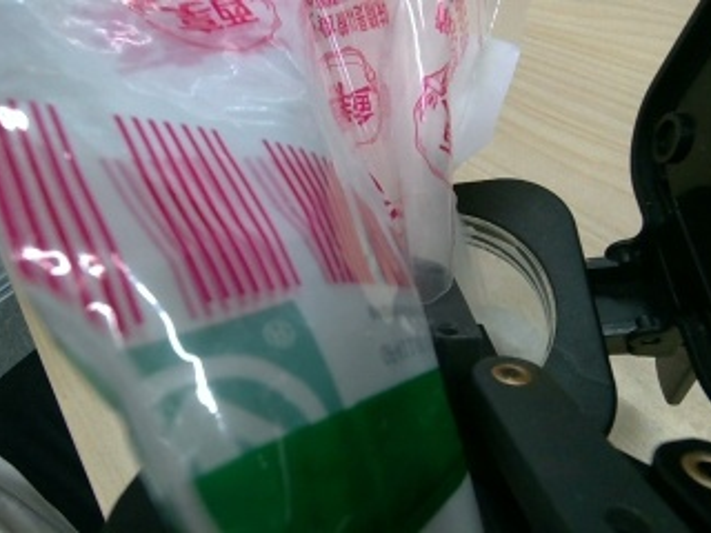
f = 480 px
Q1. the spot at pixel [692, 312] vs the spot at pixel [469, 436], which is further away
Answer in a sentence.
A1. The spot at pixel [692, 312] lies farther out.

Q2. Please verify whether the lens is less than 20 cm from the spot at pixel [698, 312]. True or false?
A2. true

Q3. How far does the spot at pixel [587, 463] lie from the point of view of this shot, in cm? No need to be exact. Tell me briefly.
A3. Somewhere near 5 cm.

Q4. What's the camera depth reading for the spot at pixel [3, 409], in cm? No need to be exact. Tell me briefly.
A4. About 29 cm.

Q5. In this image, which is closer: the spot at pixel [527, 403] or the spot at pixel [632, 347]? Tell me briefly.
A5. The spot at pixel [527, 403], it seems.

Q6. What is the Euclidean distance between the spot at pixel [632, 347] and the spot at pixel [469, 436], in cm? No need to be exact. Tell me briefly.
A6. Around 5 cm.

